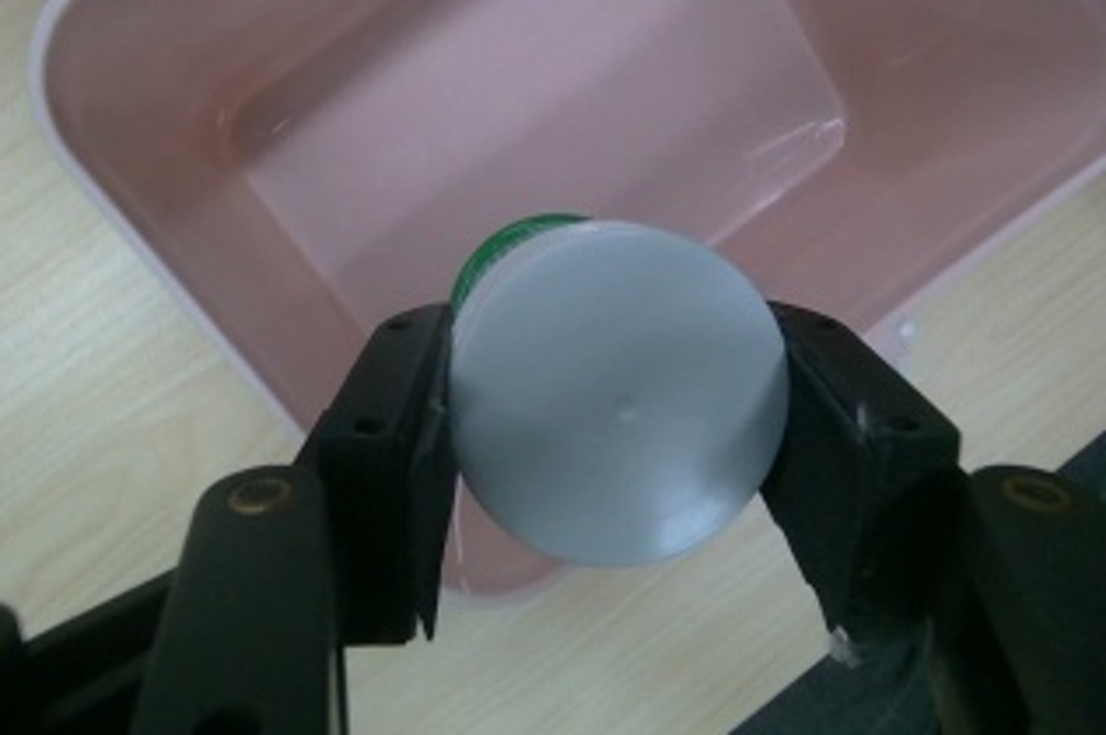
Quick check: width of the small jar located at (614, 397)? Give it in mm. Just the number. 39
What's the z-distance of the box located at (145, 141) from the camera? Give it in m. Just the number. 0.187
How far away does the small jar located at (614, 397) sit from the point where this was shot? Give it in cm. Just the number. 8.7
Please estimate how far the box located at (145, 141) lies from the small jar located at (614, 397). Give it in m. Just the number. 0.154
